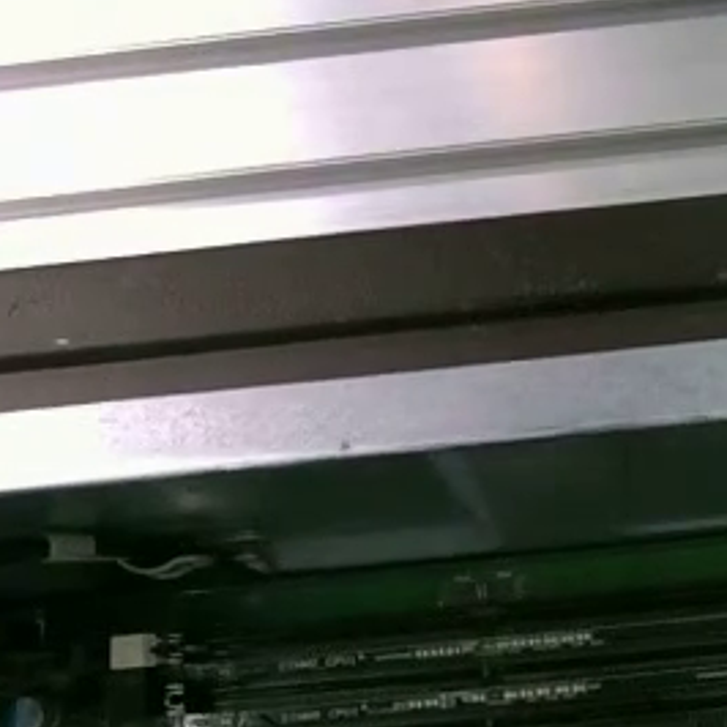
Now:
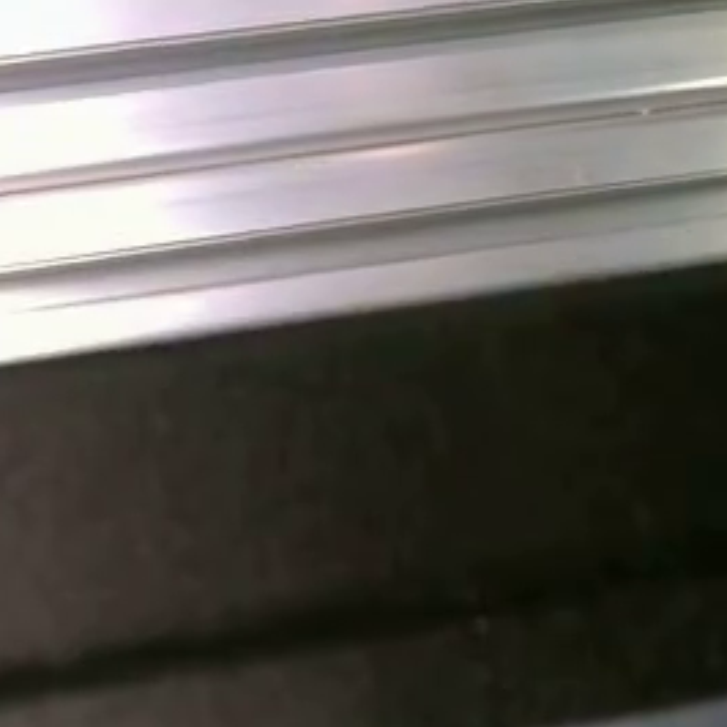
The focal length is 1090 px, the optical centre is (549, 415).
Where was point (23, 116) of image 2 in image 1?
[262, 211]
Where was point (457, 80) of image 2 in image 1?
[583, 190]
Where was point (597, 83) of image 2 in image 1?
[692, 193]
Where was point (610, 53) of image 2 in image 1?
[704, 170]
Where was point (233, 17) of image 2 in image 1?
[418, 142]
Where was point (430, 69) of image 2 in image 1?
[562, 181]
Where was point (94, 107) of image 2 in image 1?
[313, 206]
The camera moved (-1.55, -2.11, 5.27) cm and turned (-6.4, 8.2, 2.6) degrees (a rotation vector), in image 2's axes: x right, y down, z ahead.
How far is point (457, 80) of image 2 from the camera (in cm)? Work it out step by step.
Match in image 1: (583, 190)
Lens distortion: small
With the camera's turn undone = (583, 190) rotated by (6.4, -8.2, -2.6) degrees = (412, 60)
Disparity in x = 412 − 457 = -45 px
Pixels from centre = 412 − 549 = -137 px
Depth = (focal length × move right − pixels from centre × move ahead) / disparity = (1090 × (-1.55) − (-137) × 5.27) / (-45) = (-1689.5 − (-721.99)) / (-45) = -967.51 / (-45) = 21.5 cm
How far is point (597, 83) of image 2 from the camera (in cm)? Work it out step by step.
Match in image 1: (692, 193)
Lens distortion: small
With the camera's turn undone = (692, 193) rotated by (6.4, -8.2, -2.6) degrees = (524, 62)
Disparity in x = 524 − 597 = -73 px
Pixels from centre = 524 − 549 = -25 px
Depth = (focal length × move right − pixels from centre × move ahead) / disparity = (1090 × (-1.55) − (-25) × 5.27) / (-73) = (-1689.5 − (-131.75)) / (-73) = -1557.75 / (-73) = 21.3 cm
